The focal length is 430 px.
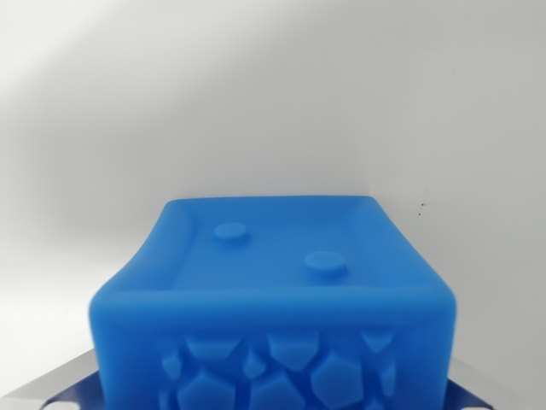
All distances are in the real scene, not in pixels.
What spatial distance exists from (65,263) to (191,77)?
61 mm

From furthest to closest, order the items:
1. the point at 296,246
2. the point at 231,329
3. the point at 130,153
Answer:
the point at 130,153
the point at 296,246
the point at 231,329

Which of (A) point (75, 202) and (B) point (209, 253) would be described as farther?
(A) point (75, 202)

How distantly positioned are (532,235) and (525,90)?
0.124 ft

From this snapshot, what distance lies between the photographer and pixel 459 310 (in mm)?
121

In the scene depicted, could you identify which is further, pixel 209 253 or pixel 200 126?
pixel 200 126

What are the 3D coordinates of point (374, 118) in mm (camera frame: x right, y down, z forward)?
(23, -21, 106)

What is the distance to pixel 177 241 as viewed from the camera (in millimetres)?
89

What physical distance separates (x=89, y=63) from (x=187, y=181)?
3.5 cm

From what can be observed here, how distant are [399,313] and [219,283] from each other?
1.19 inches

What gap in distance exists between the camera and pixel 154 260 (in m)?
0.081

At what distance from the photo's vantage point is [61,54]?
0.102 m

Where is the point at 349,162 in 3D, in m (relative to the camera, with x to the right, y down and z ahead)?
(0.018, -0.011, 0.109)

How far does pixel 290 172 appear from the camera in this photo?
11.0 centimetres

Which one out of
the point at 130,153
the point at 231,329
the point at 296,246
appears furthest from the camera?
the point at 130,153

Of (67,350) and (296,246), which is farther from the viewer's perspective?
(67,350)

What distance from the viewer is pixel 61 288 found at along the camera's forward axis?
120 millimetres

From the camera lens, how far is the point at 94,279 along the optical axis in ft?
0.390

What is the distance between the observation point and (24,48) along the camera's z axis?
101 millimetres

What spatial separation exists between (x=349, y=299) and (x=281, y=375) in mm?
17

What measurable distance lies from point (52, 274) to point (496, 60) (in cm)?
12.5

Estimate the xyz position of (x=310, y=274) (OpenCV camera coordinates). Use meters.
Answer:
(0.005, 0.012, 0.077)

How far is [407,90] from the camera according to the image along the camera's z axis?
10.4 cm
